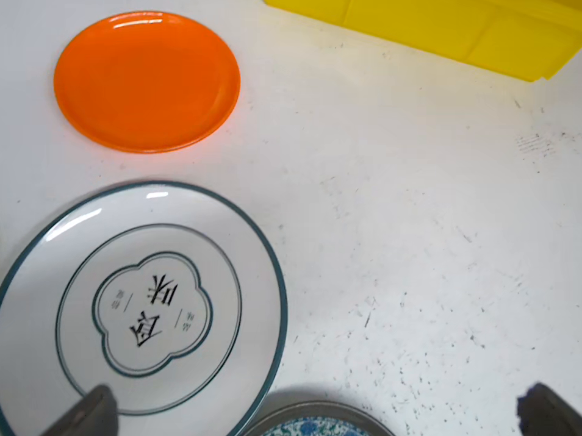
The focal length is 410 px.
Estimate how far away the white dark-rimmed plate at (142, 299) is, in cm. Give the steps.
Actual span ≈ 18.0 cm
Opposite edges: (8, 272), (266, 390)
Span in pixels = √((266 − 8)² + (390 − 272)²) = 284 px
Distance = focal length × actual span / span in pixels = 410 × 18.0 / 284 = 26.0 cm
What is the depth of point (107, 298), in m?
0.280
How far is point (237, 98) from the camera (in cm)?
37.0
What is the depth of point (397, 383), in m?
0.298
